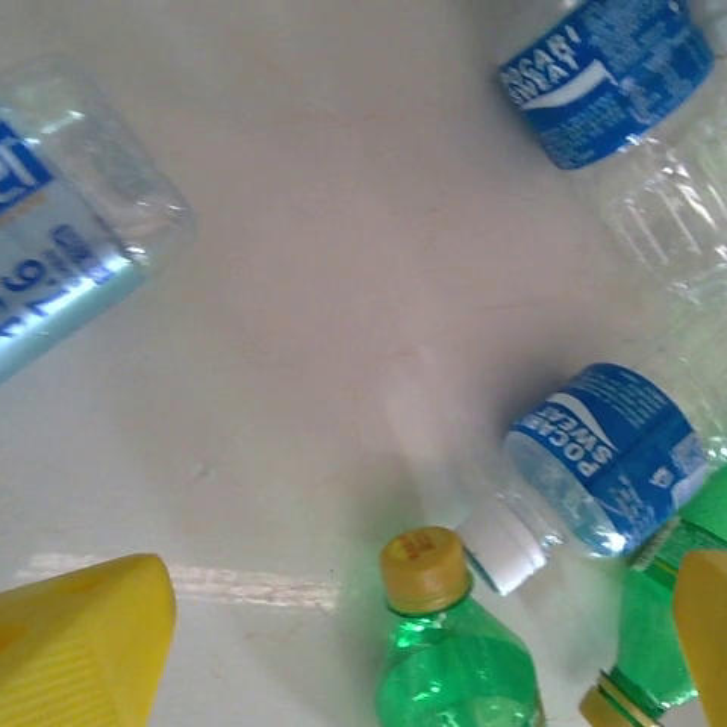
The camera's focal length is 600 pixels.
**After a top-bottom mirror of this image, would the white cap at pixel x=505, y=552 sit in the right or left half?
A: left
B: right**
B

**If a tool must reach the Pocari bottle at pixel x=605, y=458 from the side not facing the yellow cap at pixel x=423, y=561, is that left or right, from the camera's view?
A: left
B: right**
B

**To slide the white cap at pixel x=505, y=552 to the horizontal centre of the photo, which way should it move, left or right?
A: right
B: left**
B

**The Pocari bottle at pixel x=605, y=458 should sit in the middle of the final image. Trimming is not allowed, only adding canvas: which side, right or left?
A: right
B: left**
A

